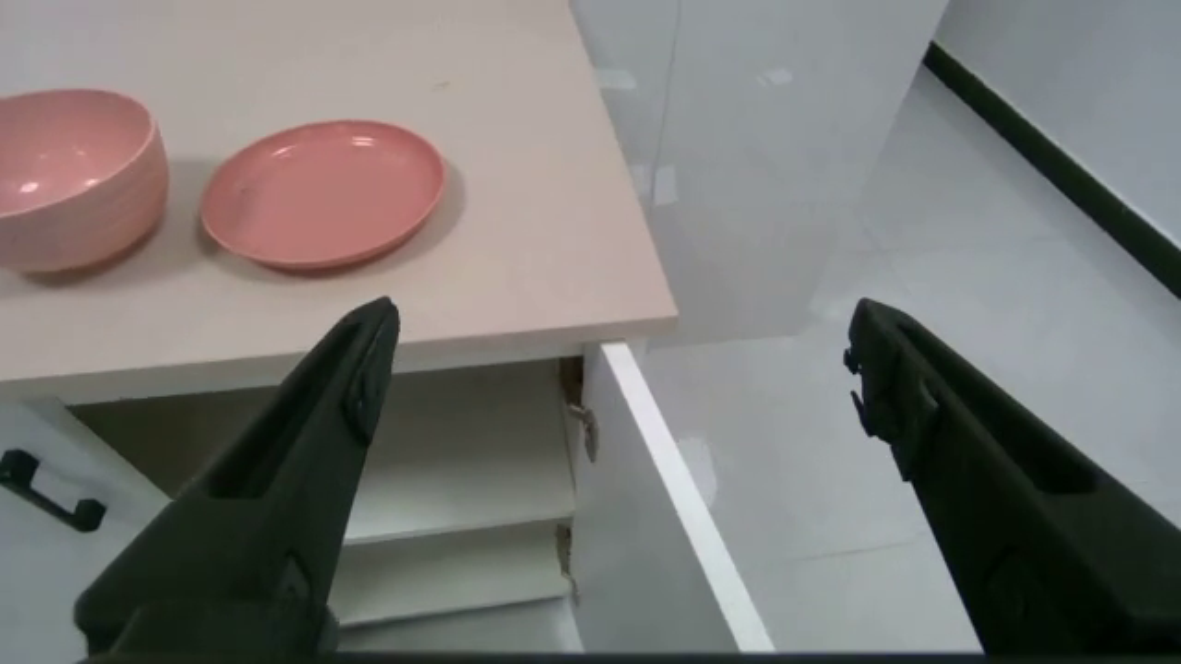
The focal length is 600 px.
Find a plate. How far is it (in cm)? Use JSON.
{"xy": [322, 196], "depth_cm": 42.0}
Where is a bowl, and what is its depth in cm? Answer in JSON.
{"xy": [83, 163], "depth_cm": 40.9}
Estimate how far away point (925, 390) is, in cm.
9.4
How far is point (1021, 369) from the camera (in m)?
1.257
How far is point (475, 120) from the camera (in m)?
0.481
